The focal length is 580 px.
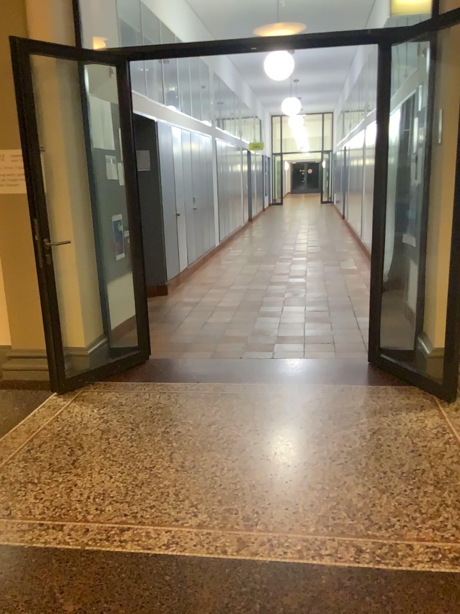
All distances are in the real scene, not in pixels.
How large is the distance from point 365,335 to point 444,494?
2423 mm

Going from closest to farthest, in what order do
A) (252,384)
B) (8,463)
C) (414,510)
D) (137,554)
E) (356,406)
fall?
1. (137,554)
2. (414,510)
3. (8,463)
4. (356,406)
5. (252,384)

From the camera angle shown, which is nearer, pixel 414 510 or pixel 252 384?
pixel 414 510

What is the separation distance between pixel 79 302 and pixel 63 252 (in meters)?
0.43

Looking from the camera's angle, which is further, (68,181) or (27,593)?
(68,181)

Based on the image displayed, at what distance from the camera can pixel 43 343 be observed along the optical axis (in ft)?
13.7

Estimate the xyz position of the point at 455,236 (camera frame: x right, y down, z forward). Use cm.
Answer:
(147, -46, 382)

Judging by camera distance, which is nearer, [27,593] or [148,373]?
[27,593]

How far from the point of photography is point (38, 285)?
4.15 meters

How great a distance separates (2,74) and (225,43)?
1603mm

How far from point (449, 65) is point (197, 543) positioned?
290 cm

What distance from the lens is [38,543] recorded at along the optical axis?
2.35m

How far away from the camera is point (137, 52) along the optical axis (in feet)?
14.0

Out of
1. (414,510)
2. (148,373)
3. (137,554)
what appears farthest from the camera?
(148,373)

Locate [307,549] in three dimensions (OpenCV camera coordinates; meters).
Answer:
(0.30, 0.95, 2.27)

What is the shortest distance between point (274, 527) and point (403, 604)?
0.62m

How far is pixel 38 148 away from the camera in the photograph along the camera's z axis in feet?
12.7

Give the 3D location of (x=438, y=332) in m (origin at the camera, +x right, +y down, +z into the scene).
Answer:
(1.45, 0.18, 4.04)

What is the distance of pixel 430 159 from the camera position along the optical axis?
3912 mm

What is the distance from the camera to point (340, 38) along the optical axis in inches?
161

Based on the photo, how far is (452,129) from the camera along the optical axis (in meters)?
3.56

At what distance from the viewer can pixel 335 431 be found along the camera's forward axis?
3.30m

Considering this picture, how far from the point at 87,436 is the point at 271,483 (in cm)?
117
